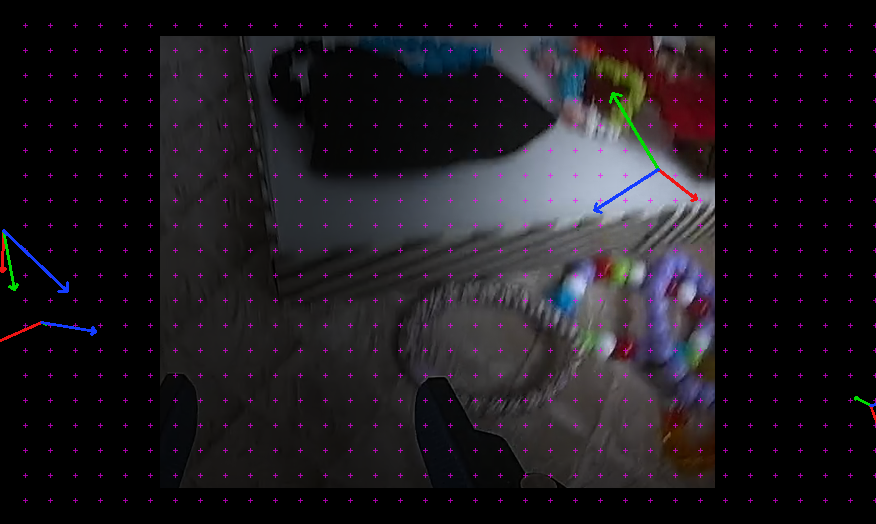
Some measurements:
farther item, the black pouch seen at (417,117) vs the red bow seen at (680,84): red bow
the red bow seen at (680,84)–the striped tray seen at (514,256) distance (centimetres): 15.9
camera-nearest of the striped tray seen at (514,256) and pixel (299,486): pixel (299,486)
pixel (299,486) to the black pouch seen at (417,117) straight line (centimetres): 13.6
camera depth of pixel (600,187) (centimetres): 23.4
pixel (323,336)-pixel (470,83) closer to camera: pixel (323,336)
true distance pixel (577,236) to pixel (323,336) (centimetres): 9.7
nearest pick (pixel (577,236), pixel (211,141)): pixel (577,236)
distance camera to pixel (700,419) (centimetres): 18.1
